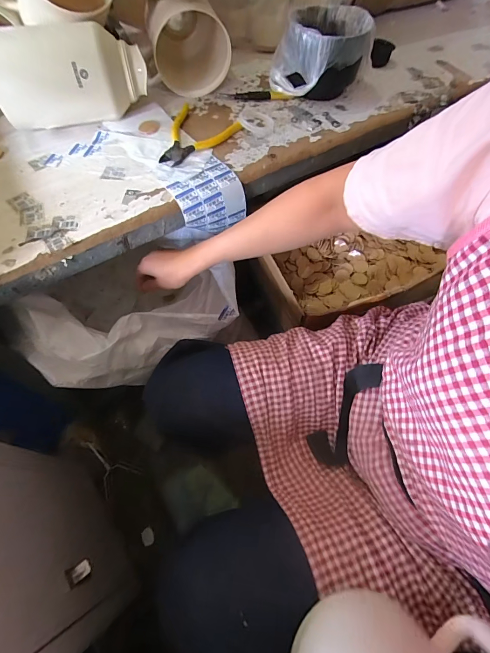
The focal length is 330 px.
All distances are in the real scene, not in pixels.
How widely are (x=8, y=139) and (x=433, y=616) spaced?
33.52 inches

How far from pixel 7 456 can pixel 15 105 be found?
541 mm

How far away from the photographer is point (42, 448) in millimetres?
921

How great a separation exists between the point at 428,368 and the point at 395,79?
2.335ft

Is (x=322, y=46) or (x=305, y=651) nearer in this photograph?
(x=305, y=651)

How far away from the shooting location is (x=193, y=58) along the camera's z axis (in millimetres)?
673

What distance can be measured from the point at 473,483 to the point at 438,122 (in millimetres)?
264

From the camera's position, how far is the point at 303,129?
1.841ft

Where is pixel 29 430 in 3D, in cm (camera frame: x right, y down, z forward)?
(-57.4, 26.8, 88.5)

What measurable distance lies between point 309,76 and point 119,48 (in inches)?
12.66

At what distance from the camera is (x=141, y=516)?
894 mm

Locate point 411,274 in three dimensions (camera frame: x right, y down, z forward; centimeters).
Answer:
(36.8, -12.1, 73.4)

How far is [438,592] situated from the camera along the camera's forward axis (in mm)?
368

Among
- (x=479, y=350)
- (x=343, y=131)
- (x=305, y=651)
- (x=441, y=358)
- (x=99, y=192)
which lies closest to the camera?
(x=479, y=350)

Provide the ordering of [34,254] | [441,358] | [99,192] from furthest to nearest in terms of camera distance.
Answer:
[99,192]
[34,254]
[441,358]

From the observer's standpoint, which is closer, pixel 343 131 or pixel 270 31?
pixel 343 131

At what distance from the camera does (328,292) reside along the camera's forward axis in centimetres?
72.6

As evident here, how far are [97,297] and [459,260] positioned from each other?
686 mm

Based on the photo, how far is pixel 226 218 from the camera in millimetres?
531

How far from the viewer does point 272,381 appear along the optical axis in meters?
0.448

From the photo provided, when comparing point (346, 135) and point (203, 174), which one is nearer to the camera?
point (203, 174)

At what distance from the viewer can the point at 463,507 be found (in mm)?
257

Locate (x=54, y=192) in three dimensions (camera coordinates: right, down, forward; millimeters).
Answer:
(-282, -201, 461)
